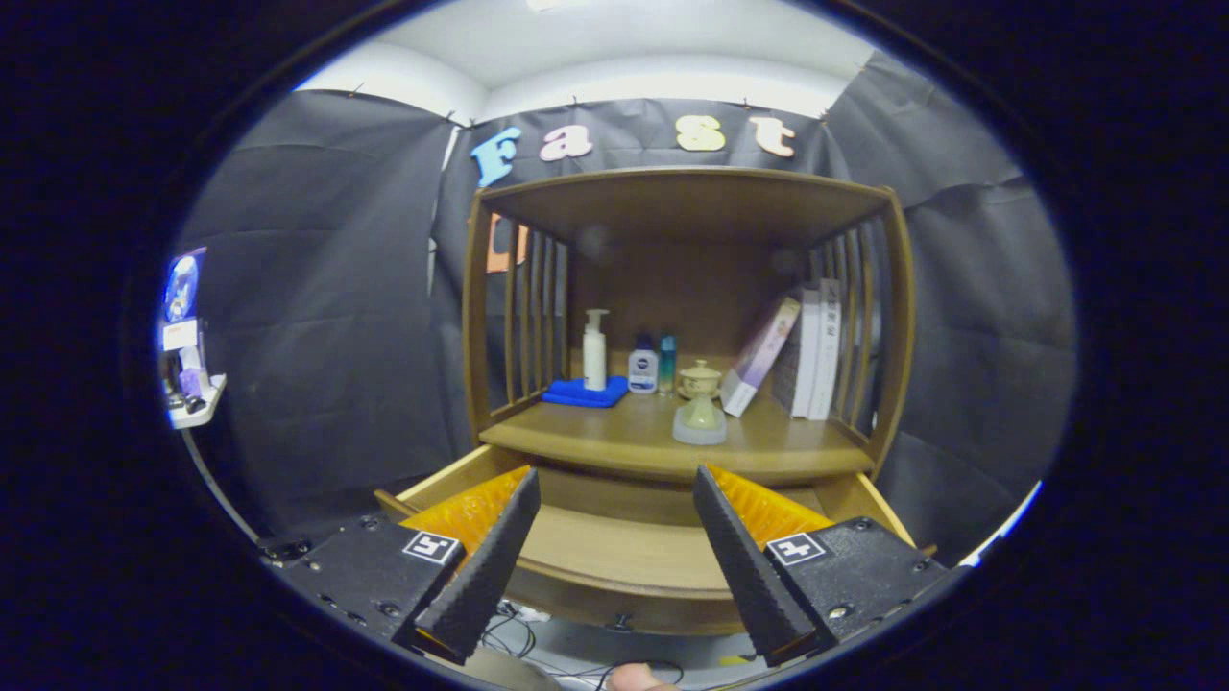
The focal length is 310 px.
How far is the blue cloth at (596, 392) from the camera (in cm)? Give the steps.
Physical span ≈ 15.5 cm
Endpoints: (545, 392), (626, 392)
Span in pixels = 626 − 545 = 81 px
Depth = focal length × physical span / span in pixels = 310 × 15.5 / 81 = 59.3 cm
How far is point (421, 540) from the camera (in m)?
0.06
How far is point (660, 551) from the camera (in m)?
0.31
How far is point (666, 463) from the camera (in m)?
0.35
